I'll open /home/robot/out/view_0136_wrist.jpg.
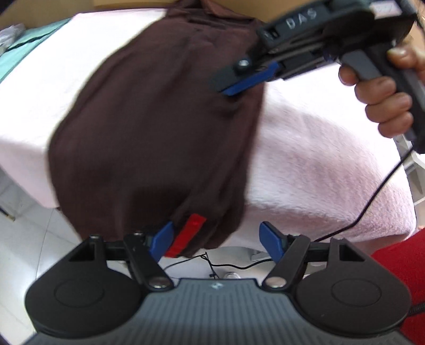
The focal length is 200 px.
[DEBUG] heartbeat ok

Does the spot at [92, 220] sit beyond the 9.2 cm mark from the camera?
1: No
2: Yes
2
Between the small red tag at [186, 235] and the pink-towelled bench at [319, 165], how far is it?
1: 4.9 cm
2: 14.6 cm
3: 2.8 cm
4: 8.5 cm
2
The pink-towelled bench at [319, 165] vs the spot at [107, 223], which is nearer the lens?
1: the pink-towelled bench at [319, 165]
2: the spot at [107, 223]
2
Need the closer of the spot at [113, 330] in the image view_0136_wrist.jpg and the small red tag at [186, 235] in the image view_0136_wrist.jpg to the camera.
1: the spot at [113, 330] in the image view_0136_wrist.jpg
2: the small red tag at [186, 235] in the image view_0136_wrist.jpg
1
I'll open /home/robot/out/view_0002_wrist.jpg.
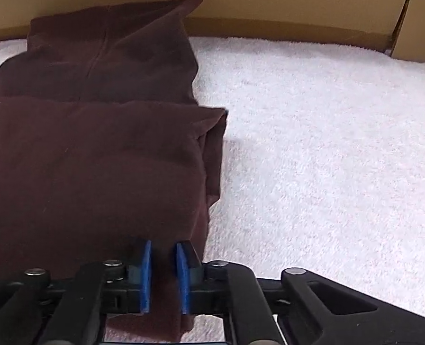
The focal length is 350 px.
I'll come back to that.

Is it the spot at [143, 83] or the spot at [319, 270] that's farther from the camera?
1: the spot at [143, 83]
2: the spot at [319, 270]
1
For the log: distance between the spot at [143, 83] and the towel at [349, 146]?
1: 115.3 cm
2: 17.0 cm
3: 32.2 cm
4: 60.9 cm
2
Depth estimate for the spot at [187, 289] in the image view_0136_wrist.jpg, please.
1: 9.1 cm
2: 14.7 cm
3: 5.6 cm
3
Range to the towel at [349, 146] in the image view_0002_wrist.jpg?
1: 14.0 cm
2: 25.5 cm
2
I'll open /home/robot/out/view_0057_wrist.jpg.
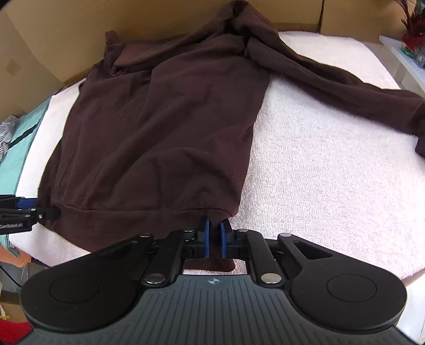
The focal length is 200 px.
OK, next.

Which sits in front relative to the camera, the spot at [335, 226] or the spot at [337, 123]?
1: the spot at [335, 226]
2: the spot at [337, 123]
1
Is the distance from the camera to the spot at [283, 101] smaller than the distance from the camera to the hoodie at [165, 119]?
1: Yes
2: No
2
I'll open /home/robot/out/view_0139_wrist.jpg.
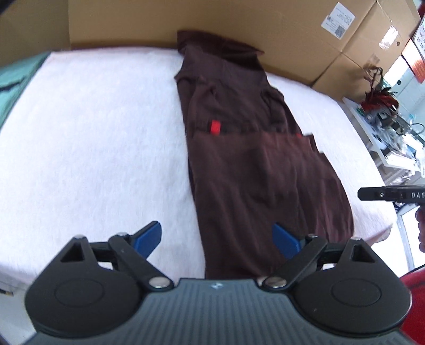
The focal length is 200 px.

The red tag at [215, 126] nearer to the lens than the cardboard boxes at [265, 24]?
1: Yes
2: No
1
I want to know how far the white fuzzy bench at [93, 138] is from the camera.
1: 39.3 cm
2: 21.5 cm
2
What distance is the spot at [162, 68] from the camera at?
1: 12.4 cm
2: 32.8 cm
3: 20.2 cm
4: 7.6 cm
2
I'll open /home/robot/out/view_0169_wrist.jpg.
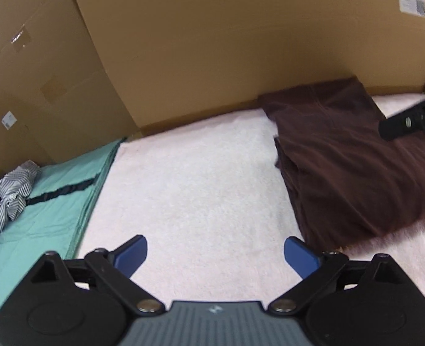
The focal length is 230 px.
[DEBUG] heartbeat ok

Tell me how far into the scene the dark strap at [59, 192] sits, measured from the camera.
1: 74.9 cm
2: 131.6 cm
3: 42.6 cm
3
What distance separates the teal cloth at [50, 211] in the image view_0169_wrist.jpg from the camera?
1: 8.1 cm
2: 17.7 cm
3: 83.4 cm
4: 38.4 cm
4
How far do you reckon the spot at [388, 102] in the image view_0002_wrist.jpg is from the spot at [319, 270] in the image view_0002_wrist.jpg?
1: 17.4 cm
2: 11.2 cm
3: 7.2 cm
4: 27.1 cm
1
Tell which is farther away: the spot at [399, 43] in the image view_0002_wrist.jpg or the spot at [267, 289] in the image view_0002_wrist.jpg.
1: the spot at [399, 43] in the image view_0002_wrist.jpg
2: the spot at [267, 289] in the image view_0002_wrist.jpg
1
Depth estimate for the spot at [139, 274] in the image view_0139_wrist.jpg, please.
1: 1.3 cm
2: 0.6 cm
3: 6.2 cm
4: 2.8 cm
3
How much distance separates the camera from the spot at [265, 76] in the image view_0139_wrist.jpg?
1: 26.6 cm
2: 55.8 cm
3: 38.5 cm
3
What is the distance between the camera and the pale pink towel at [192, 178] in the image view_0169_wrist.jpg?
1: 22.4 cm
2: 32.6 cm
2
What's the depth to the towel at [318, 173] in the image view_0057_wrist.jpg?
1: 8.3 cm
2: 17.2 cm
2
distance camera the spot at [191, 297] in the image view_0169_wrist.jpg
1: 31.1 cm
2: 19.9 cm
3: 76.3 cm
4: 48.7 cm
2
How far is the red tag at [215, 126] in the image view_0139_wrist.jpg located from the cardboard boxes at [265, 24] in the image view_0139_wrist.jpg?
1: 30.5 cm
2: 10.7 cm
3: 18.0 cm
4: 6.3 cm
1
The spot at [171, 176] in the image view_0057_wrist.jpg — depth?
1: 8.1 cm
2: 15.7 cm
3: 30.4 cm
2
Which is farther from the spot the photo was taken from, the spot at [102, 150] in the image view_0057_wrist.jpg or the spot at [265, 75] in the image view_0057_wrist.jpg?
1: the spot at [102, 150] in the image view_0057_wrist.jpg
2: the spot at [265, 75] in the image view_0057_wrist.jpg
2
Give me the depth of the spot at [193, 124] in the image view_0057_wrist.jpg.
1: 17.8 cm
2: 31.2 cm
1
